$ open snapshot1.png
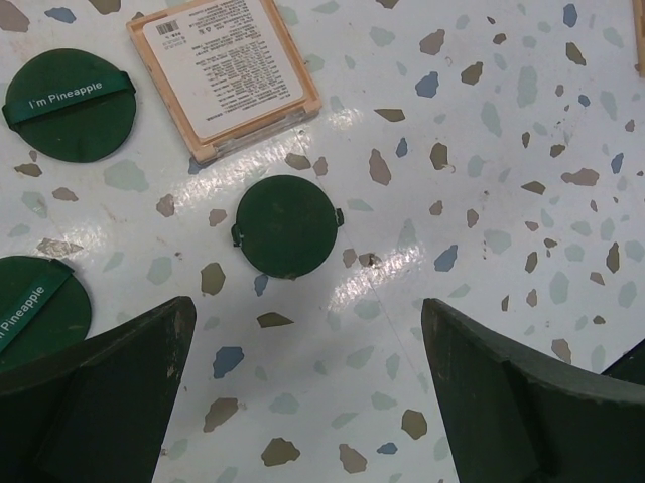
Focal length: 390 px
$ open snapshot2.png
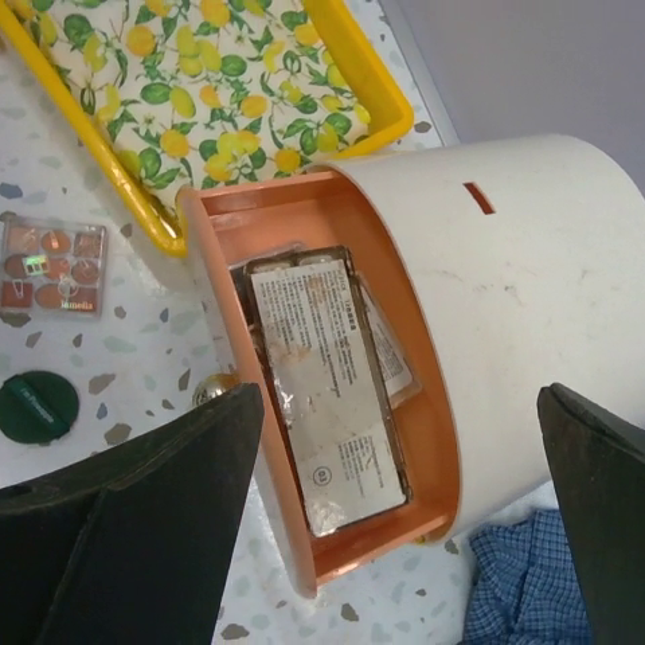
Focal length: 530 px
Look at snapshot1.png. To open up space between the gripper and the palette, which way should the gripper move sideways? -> right
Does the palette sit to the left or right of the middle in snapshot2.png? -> left
